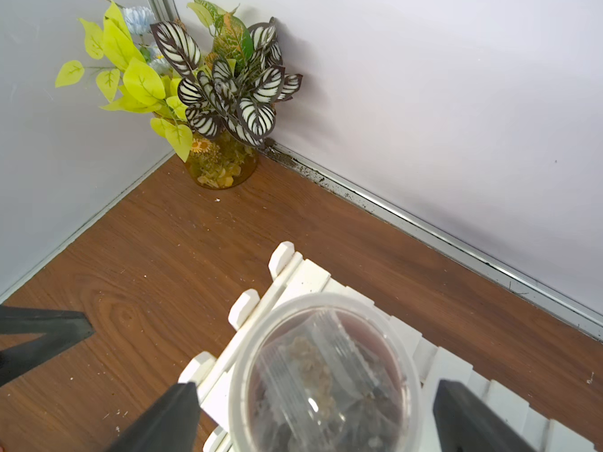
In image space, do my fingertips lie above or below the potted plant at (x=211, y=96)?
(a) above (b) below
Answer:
(b)
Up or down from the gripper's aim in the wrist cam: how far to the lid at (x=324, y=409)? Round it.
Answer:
1 centimeter down
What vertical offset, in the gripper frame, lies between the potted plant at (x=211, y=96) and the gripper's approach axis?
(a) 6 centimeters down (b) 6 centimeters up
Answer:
(b)
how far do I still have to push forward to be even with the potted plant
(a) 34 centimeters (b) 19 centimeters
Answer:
(a)
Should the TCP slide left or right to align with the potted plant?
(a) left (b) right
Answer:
(a)
